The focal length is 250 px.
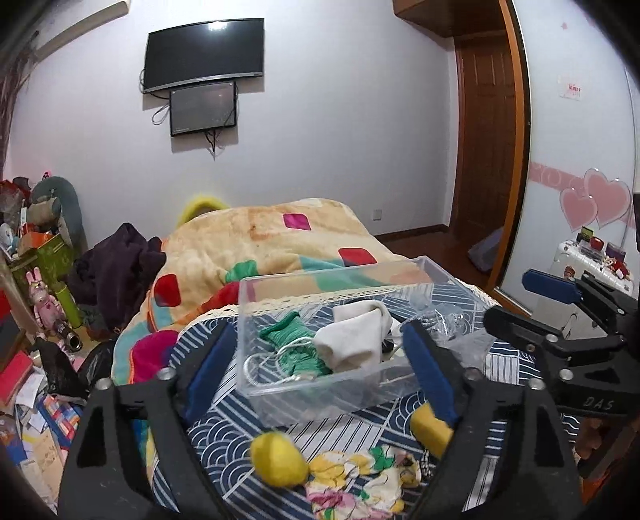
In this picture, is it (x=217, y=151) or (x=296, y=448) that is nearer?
(x=296, y=448)

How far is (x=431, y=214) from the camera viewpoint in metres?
2.183

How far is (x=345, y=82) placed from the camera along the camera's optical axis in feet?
4.468

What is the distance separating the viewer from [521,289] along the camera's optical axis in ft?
3.432

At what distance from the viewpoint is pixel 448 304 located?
285 millimetres

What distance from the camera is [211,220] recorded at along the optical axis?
75.2 centimetres

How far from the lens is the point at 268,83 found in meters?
1.202

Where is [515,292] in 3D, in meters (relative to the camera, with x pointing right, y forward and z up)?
(1.132, 1.090, -0.197)

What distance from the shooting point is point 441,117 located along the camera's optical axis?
176.3 cm

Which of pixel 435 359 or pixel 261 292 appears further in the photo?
pixel 261 292

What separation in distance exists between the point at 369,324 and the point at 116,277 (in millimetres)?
661

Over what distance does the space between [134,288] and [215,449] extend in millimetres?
565

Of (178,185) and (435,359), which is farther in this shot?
(178,185)

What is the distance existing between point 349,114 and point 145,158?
1358 mm

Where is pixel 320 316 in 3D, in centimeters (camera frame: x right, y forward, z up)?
(0.0, 33.4, -7.9)

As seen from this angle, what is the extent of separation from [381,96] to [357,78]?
0.789 feet

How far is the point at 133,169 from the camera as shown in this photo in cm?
108.9

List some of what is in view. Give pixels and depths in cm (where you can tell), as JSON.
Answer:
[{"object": "yellow felt ball", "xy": [278, 460], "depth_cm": 12.2}, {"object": "blue patterned cloth", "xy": [340, 436], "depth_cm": 17.7}, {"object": "clear plastic box", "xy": [280, 394]}, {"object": "colourful blanket", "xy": [260, 244], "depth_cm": 68.3}, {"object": "floral cloth", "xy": [360, 484]}, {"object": "white sock", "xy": [356, 340], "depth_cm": 18.9}]
